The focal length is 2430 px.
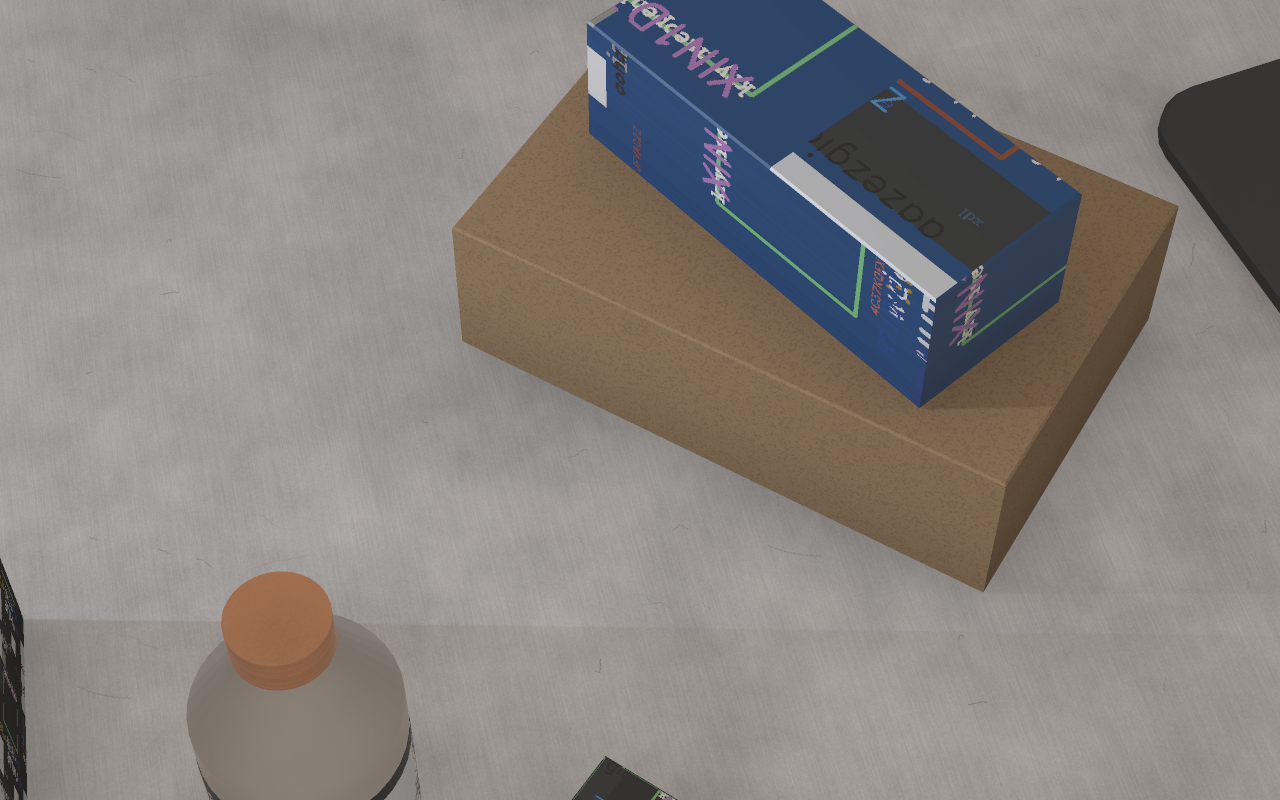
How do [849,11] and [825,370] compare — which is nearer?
[825,370]

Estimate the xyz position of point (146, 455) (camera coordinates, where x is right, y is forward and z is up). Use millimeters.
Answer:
(-178, 875, -20)

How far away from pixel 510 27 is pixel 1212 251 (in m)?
0.300

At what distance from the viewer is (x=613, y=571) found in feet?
2.774

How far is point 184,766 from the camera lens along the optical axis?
0.800 metres

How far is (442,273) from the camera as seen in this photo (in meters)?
0.926

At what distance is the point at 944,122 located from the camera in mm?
806

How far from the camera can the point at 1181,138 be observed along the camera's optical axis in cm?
95.5

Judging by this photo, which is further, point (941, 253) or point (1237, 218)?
point (1237, 218)

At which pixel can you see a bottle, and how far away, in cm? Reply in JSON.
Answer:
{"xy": [299, 702], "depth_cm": 66.3}

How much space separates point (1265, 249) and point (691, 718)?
296mm

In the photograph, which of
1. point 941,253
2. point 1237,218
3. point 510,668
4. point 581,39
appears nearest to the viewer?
point 941,253

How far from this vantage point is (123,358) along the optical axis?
90.2 cm

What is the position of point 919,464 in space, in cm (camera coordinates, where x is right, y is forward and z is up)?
(9.3, 80.5, -2.1)

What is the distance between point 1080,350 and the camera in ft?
2.693

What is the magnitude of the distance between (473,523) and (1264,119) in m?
0.358

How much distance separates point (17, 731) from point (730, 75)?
0.320 metres

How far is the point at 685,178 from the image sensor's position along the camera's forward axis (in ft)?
2.764
